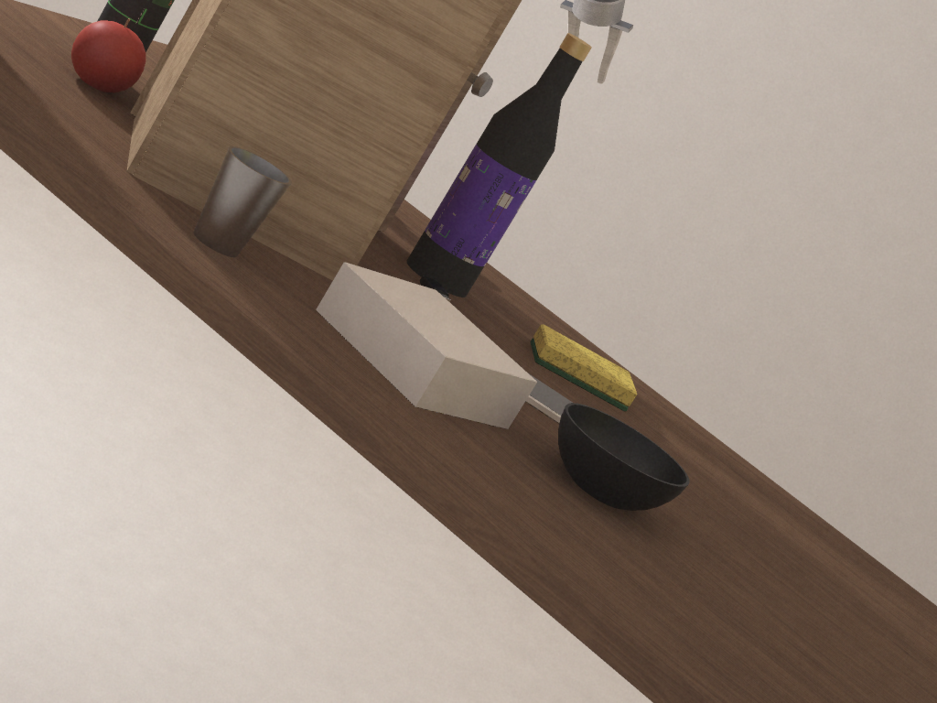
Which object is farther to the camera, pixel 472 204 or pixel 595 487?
pixel 472 204

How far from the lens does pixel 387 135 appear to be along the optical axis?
2149 mm

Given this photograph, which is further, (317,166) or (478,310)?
(478,310)

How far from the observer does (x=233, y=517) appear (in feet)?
13.168

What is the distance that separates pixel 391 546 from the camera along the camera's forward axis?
14.169ft

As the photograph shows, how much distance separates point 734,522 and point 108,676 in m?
1.309

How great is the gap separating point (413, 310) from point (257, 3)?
1.085ft

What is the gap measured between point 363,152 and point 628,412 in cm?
43.2

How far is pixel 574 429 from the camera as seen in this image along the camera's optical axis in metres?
1.991

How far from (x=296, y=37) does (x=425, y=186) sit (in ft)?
10.794

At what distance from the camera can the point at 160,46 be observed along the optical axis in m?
2.734

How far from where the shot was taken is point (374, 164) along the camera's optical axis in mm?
2157

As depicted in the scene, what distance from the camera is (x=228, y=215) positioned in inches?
80.52

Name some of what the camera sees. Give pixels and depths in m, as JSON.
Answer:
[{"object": "bowl", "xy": [609, 470], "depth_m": 1.973}, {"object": "plug", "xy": [434, 285], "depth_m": 2.361}]

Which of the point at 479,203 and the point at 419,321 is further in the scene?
the point at 479,203

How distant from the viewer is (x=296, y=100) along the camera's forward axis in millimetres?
2128

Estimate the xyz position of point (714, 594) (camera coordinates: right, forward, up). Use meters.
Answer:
(0.214, 1.951, -0.212)

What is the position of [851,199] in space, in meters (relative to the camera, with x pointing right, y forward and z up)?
(0.873, 5.102, 0.347)
